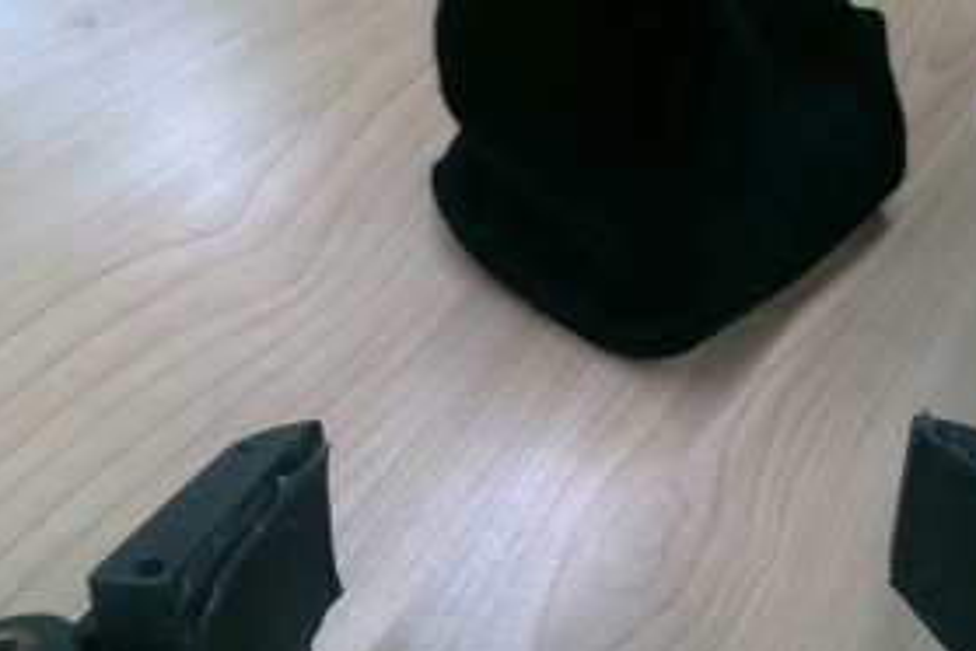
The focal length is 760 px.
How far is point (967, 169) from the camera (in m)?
0.200
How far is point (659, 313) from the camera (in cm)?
15.9
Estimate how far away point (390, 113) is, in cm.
20.4
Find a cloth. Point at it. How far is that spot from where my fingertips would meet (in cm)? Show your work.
Where the fingertips would meet: pixel (600, 470), depth ≈ 11.4 cm
Cloth: pixel (666, 169), depth ≈ 14.9 cm
Forward = object depth − fingertip depth = 14.9 − 11.4 = 3.5 cm
Right of the fingertips ≈ 1.6 cm
Down from the fingertips ≈ -5.7 cm
Straight-line distance = √(forward² + right² + down²) = √(3.5² + 1.6² + (-5.7)²) = 6.9 cm
